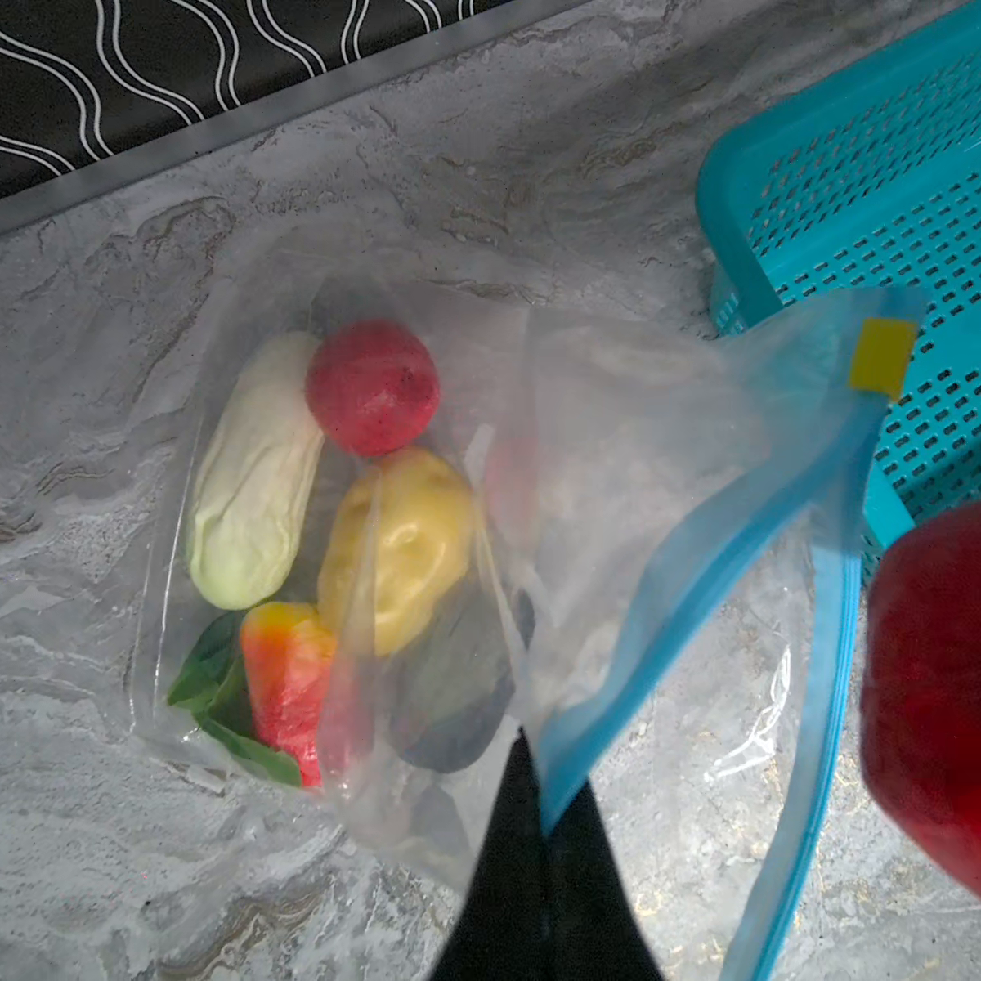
- required jaw opening for the white oblong food at (263, 454): 0.053 metres
- depth at the yellow potato-like food at (427, 499): 0.255 metres
- the red fruit at (372, 386) measured width: 0.061 metres
- the red fruit at (372, 386) z-depth: 0.259 metres
- the white oblong food at (263, 454) longest visible dimension: 0.127 metres
- distance from camera to the white oblong food at (263, 454): 0.254 metres
